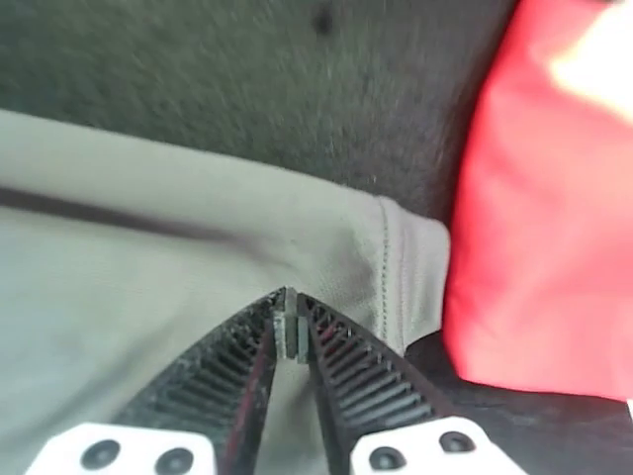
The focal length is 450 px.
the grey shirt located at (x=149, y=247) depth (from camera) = 15.3 cm.
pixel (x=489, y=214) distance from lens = 16.1 cm.
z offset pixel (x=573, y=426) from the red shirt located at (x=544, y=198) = 2.7 cm.
